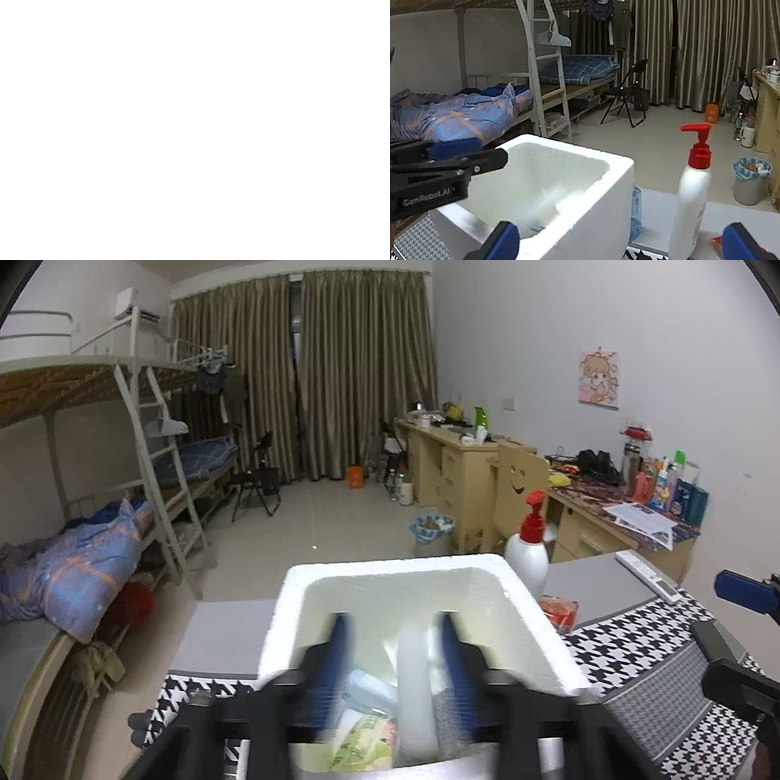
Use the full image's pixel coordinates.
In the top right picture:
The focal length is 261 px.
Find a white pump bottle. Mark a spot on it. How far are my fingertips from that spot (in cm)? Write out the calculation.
Where the fingertips would meet: at (621, 223), depth: about 12.9 cm
White pump bottle: at (689, 204), depth: about 30.2 cm
Forward = object depth - fingertip depth = 30.2 - 12.9 = 17.3 cm
Right of the fingertips: about 8.2 cm
Down from the fingertips: about 2.9 cm
Straight-line distance = sqrt(forward^2 + right^2 + down^2) = sqrt(17.3^2 + 8.2^2 + 2.9^2) = 19.4 cm
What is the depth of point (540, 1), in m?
2.055
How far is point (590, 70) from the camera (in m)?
3.270
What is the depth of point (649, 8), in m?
3.325
